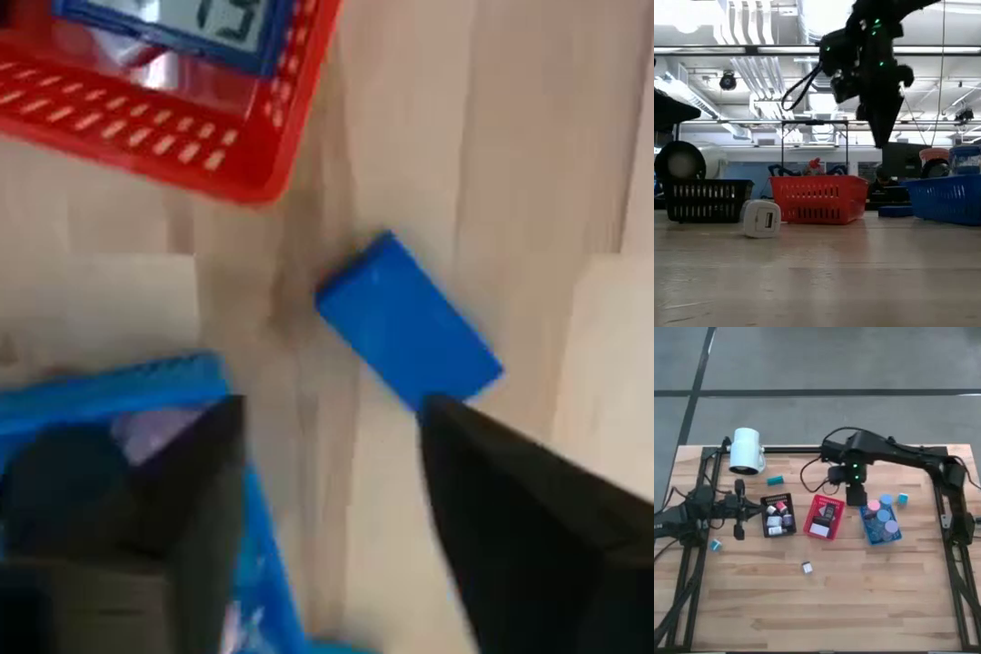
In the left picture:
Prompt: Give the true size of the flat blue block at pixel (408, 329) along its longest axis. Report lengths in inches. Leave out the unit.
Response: 2.5

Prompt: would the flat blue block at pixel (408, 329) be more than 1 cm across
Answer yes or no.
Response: Yes.

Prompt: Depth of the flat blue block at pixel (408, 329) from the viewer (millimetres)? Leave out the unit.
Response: 222

